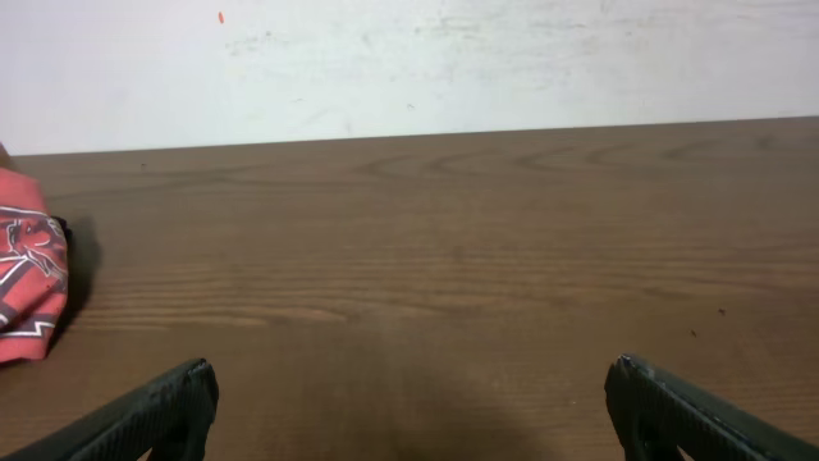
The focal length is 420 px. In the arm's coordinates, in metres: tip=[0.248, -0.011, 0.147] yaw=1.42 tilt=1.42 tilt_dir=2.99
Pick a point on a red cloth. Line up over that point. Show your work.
Red cloth: at (32, 238)
Going straight down, the gripper lands: below the picture
Error right in the picture ≈ -0.300 m
Error up in the picture ≈ 0.204 m
Picture right, in the arm's axes = (cos(yaw), sin(yaw)) = (cos(1.42), sin(1.42)) = (0.150, 0.989)
Picture up, in the arm's axes = (-sin(yaw), cos(yaw)) = (-0.989, 0.150)
Move = error right * picture right + error up * picture up = -0.300 * (0.150, 0.989) + 0.204 * (-0.989, 0.150) = (-0.247, -0.266) m
Target = tip + move = (0.248, -0.011) + (-0.247, -0.266) = (0.001, -0.277) m
Distance to move = sqrt((-0.247)^2 + (-0.266)^2) = 0.363 m
Lined up to begin with (within 0.02 m)? 0.363 >= 0.02, so no
